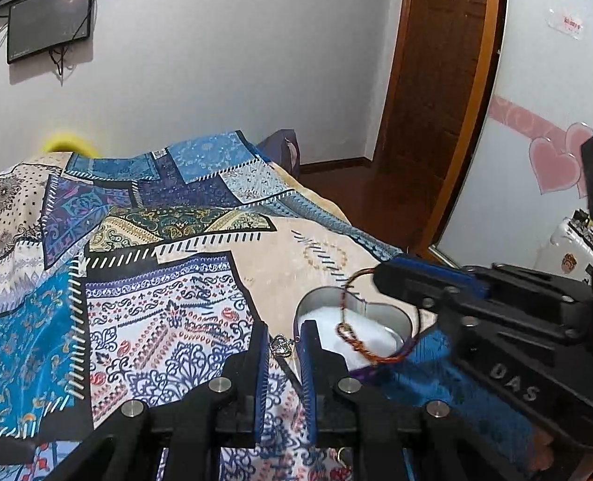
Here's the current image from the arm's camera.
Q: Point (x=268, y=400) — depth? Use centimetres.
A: About 19.3 centimetres
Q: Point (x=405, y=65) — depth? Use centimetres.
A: About 163.3 centimetres
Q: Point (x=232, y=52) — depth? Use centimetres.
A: About 119.5 centimetres
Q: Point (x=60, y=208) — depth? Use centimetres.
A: About 38.4 centimetres
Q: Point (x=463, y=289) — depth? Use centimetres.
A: About 11.5 centimetres
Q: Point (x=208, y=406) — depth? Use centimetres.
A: About 6.5 centimetres
